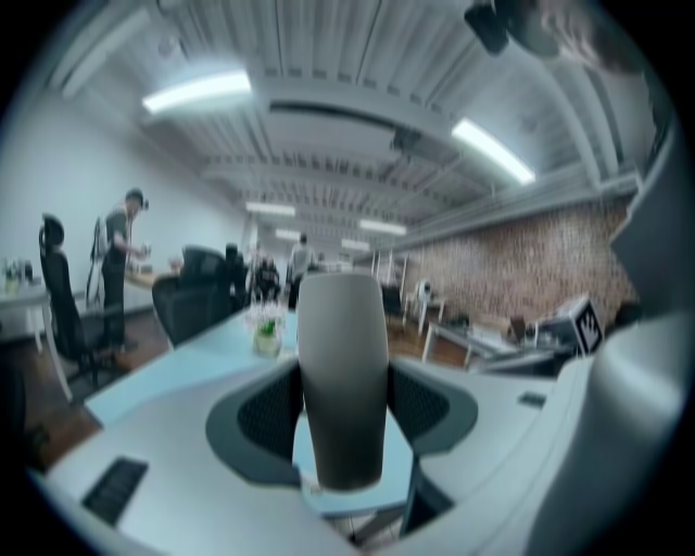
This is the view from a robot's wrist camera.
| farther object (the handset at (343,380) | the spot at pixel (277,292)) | the spot at pixel (277,292) |
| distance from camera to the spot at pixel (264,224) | 520 centimetres |
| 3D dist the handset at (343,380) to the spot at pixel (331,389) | 1 centimetre |
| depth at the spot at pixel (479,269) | 284 centimetres |
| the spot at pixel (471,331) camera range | 120 centimetres |
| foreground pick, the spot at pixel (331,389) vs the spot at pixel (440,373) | the spot at pixel (440,373) |
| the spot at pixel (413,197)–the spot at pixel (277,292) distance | 390 centimetres |
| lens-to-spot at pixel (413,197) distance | 323 centimetres |
